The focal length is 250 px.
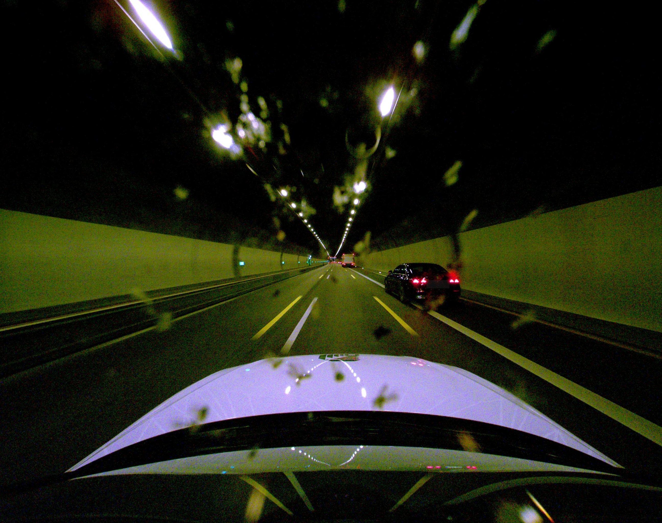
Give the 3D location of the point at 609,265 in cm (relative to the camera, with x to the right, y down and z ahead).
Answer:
(689, 15, 624)

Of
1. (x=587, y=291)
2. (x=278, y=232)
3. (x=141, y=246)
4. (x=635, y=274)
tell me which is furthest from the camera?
(x=278, y=232)

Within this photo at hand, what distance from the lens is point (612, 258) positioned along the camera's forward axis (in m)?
6.16

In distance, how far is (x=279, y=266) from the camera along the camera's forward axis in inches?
1666

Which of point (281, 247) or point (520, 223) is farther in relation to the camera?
point (281, 247)

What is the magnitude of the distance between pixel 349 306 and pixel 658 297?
711cm

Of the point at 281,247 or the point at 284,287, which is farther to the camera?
the point at 281,247

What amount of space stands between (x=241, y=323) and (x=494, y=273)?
10298mm

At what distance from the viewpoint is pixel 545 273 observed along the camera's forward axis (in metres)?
8.12

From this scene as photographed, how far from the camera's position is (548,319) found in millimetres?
6119

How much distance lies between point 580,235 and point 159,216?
17252 mm

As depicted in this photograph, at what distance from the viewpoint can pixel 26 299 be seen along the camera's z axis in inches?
307

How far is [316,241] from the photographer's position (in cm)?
7136

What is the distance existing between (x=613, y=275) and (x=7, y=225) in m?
16.8

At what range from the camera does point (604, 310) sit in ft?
20.3

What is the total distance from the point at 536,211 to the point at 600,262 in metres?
2.34

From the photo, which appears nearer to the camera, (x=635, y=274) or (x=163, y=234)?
(x=635, y=274)

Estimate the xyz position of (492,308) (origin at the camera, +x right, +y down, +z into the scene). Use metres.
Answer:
(4.95, 1.49, 7.80)

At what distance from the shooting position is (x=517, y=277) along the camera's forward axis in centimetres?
934

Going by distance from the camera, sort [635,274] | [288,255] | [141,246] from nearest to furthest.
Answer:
[635,274]
[141,246]
[288,255]

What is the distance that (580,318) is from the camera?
6.17 meters

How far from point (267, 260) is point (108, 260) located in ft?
80.8

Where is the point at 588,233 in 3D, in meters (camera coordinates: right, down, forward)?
(6.83, -0.71, 6.70)
